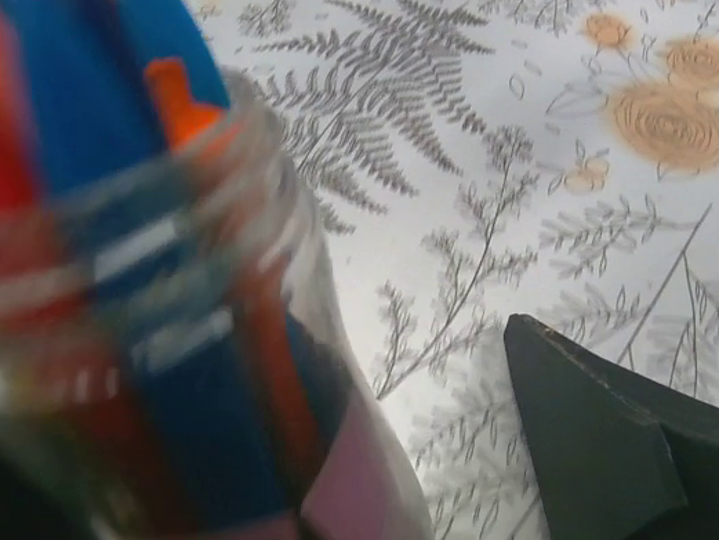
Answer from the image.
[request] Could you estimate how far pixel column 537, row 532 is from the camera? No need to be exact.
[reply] About 12cm
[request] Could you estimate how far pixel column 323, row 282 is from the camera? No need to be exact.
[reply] About 15cm
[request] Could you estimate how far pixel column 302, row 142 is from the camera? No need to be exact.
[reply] About 17cm
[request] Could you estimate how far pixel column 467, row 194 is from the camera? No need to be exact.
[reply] About 16cm
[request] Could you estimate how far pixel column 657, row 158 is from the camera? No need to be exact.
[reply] About 17cm
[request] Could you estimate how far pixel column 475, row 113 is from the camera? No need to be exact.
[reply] About 18cm
